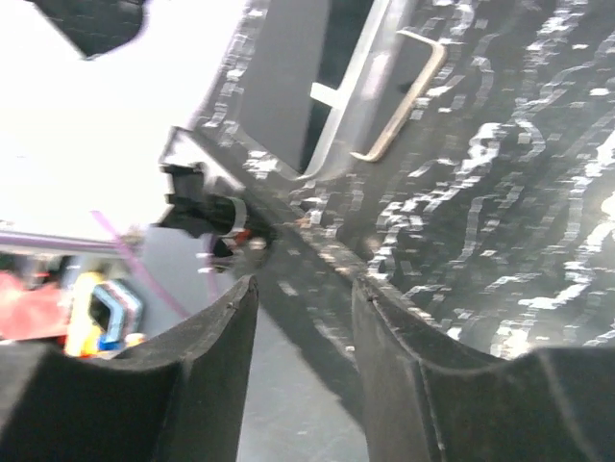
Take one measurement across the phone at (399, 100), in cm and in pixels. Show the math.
Physical size ~ 15.1 cm
Edges: (377, 160), (424, 38)
Apparent size = sqrt((424 - 377)**2 + (160 - 38)**2) = 131 px
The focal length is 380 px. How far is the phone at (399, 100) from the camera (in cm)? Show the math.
Depth = focal length * physical size / apparent size = 380 * 15.1 / 131 = 43.8 cm
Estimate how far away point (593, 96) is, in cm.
32.4
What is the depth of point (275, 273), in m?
0.55
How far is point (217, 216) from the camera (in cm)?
55.8
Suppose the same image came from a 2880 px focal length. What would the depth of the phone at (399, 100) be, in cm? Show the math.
Depth = focal length * physical size / apparent size = 2880 * 15.1 / 131 = 332.0 cm
